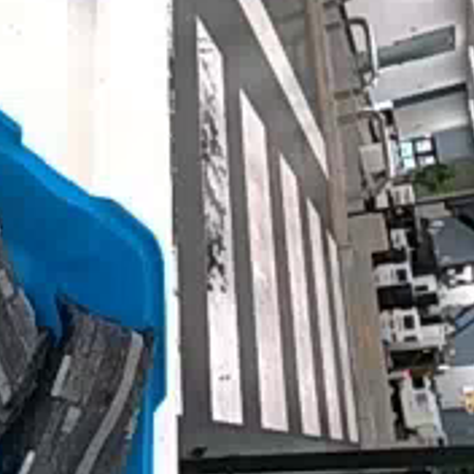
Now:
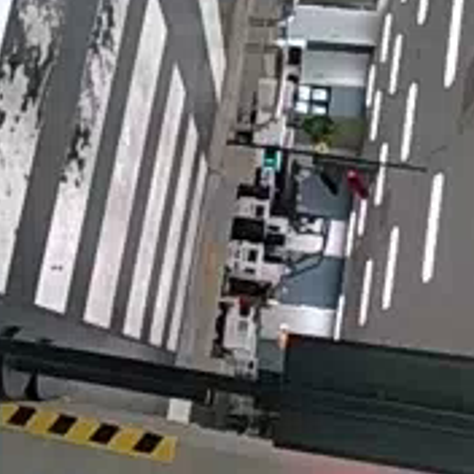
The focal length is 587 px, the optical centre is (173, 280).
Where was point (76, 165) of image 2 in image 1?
[218, 271]
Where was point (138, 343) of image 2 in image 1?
[321, 440]
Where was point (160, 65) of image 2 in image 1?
[267, 160]
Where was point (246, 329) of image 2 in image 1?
[426, 402]
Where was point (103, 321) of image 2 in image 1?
[281, 425]
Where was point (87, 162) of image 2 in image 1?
[227, 266]
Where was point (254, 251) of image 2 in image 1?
[409, 317]
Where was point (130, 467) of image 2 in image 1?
out of view
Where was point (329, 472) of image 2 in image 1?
out of view
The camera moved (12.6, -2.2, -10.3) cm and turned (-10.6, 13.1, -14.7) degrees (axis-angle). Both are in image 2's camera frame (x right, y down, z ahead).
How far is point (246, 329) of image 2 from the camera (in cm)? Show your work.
In image 1: (426, 402)
Lens distortion: small
With the camera's turn undone = (426, 402) rotated by (10.6, -13.1, 14.7) degrees = (253, 327)
Disparity in x = 253 - 246 = 7 px, too small to triangulate
Depth by eye ≈ 958.1 cm
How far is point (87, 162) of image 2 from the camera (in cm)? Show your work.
In image 1: (227, 266)
Lens distortion: small
With the camera's turn undone = (227, 266) rotated by (10.6, -13.1, 14.7) degrees = (109, 153)
Disparity in x = 109 - 87 = 22 px
Pixels from centre = 109 - 173 = -64 px
Depth = (focal length · move right - pixels from centre · move ahead) / disparity = (587 · 12.6 - (-64) · (-10.3)) / 22 = (7396.2 - 659.2) / 22 = 6737 / 22 = 306.2 cm
